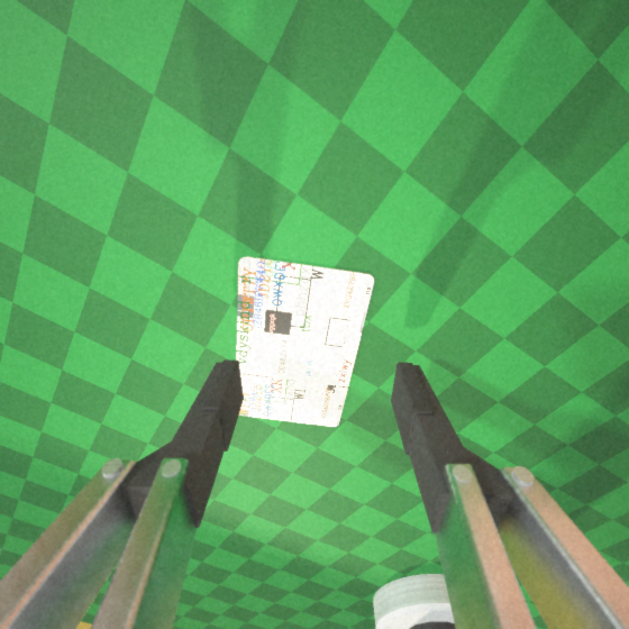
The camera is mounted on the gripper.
Relative to the camera, the card at 298,338 sits at a depth of 14 centimeters.
Ranking pixel 147,62 and pixel 403,345 by depth, the farther comes out as pixel 403,345.
The z-distance from the camera to pixel 34,24 is 9 centimeters.
The depth of pixel 8,228 is 12 centimeters.
The distance of pixel 8,228 from the card at 298,338 is about 12 centimeters.
